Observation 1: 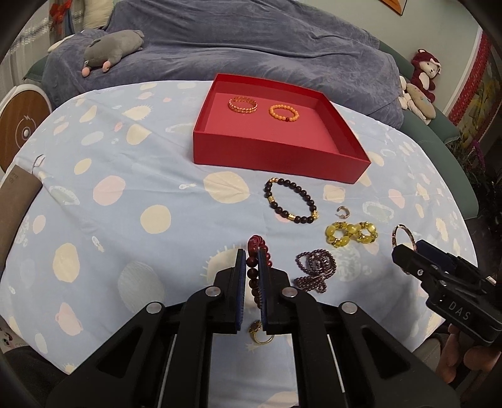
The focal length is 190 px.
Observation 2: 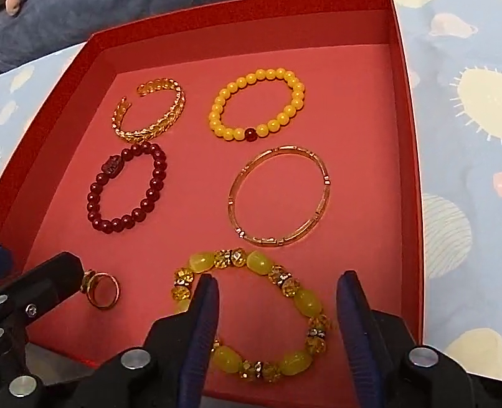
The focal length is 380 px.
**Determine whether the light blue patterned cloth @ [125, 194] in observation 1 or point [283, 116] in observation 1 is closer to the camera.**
Checking the light blue patterned cloth @ [125, 194] in observation 1 against point [283, 116] in observation 1, the one with less depth is the light blue patterned cloth @ [125, 194] in observation 1.

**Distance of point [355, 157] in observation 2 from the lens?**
Relative to the camera, point [355, 157] in observation 2 sits at a depth of 20.3 cm.

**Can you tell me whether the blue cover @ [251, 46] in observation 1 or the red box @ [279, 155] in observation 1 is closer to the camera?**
Looking at the blue cover @ [251, 46] in observation 1 and the red box @ [279, 155] in observation 1, the camera sits closer to the red box.

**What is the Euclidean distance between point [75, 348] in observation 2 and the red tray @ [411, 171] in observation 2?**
As the crow flies, point [75, 348] in observation 2 to the red tray @ [411, 171] in observation 2 is 19.3 cm.

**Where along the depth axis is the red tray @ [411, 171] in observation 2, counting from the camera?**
The distance from the camera to the red tray @ [411, 171] in observation 2 comes out to 14.9 cm.

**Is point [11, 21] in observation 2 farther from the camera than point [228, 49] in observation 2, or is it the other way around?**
Comparing point [11, 21] in observation 2 with point [228, 49] in observation 2, the object at greater depth is point [11, 21] in observation 2.

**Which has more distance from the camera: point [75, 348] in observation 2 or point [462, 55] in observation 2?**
In terms of distance to the camera, between point [462, 55] in observation 2 and point [75, 348] in observation 2 the larger belongs to point [462, 55] in observation 2.

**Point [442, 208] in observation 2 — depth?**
Relative to the camera, point [442, 208] in observation 2 sits at a depth of 17.3 cm.

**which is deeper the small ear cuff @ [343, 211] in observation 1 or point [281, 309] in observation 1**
Between the small ear cuff @ [343, 211] in observation 1 and point [281, 309] in observation 1, the greater distance from the camera belongs to the small ear cuff @ [343, 211] in observation 1.

